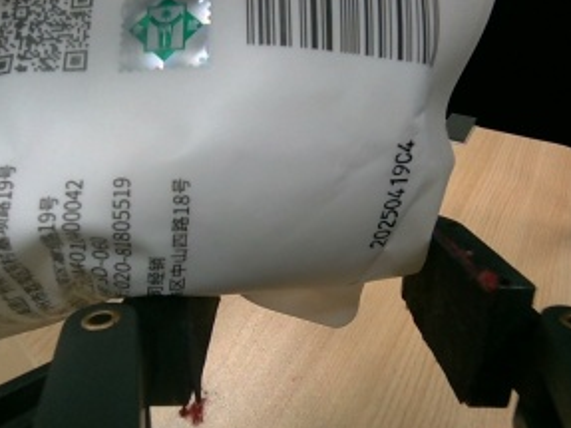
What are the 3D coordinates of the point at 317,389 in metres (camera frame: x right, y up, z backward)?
(0.012, -0.068, -0.166)

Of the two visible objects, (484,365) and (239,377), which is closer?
(484,365)

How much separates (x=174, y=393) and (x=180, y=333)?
1.2cm

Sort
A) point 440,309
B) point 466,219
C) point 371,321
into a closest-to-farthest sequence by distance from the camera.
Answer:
1. point 440,309
2. point 371,321
3. point 466,219

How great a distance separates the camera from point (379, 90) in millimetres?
61

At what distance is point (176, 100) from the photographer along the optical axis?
0.06 meters

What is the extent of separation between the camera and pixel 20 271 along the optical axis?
0.06 meters

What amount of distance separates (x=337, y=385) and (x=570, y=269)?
0.14 meters

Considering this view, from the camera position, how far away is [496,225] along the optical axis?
24.5cm

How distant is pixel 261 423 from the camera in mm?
155

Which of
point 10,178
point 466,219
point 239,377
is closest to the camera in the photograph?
point 10,178

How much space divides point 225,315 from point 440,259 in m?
0.13

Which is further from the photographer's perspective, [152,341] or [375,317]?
[375,317]

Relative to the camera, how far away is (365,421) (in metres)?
0.16

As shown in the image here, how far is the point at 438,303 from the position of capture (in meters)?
0.08

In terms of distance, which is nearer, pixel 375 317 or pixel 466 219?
pixel 375 317

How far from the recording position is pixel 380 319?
0.19 meters

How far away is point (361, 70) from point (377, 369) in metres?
0.14

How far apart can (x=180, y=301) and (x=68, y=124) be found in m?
0.03

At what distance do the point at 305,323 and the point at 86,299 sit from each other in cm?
13.8

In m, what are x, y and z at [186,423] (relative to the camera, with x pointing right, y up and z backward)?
(-0.036, -0.076, -0.155)

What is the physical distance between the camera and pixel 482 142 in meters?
0.32

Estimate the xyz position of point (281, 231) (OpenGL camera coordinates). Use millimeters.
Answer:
(-1, -3, -62)
